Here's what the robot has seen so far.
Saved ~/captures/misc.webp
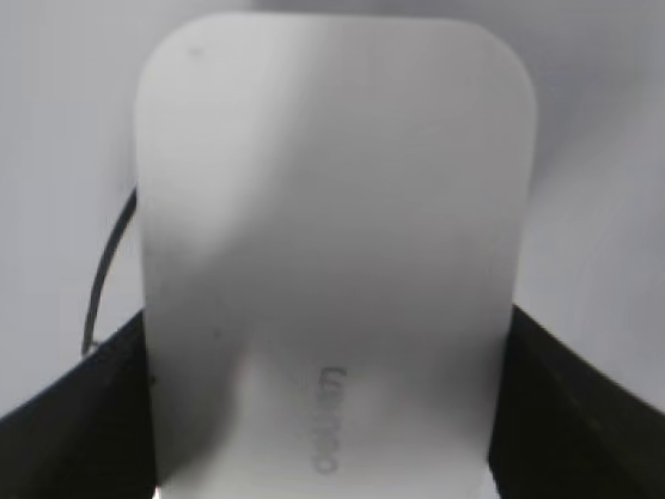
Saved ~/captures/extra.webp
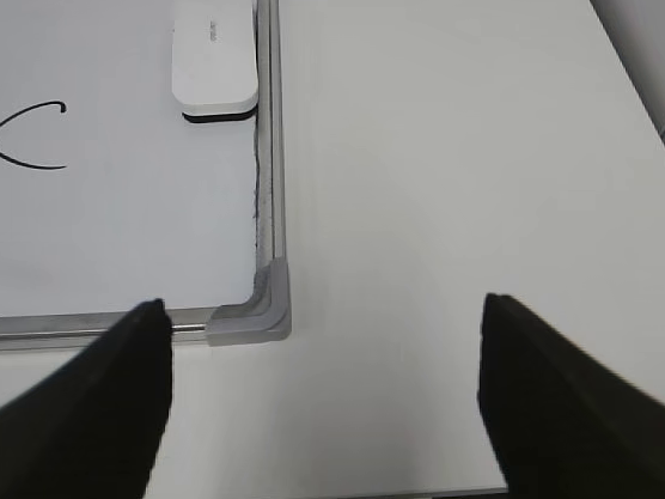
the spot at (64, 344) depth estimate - 337 mm
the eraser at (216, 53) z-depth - 430 mm
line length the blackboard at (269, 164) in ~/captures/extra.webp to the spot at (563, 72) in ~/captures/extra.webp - 266 mm
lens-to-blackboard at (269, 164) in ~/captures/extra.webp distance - 404 mm
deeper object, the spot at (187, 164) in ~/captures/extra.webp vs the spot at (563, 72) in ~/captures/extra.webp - the spot at (563, 72) in ~/captures/extra.webp
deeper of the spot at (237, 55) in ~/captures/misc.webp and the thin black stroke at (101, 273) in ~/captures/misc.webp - the thin black stroke at (101, 273) in ~/captures/misc.webp
